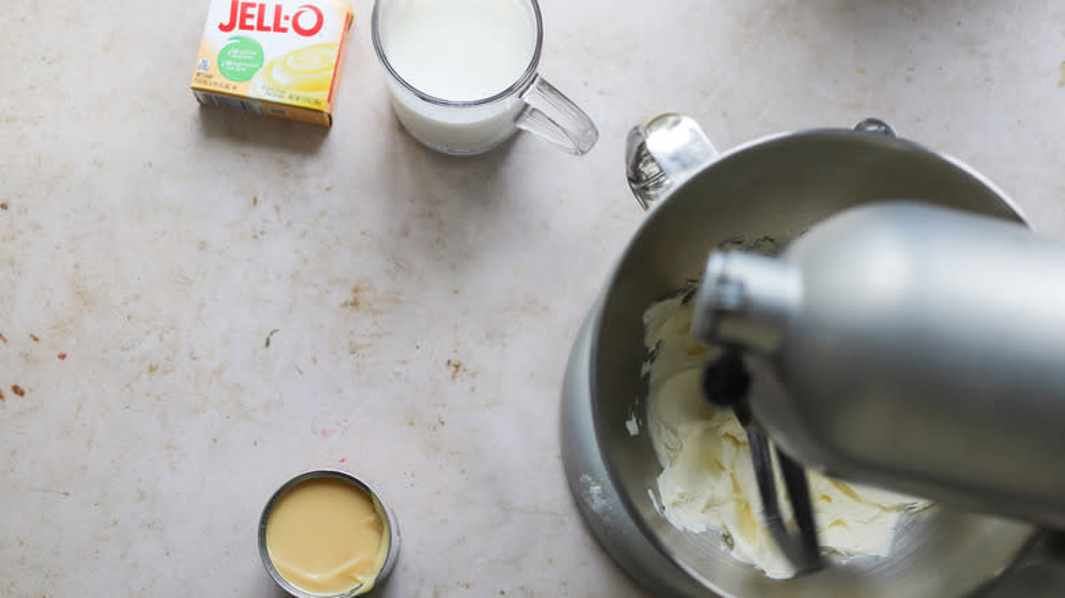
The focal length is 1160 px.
How far should the jaws open to grab the open can? (Unit: cm) Roughly is fine. Answer in JSON.

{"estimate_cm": 8}

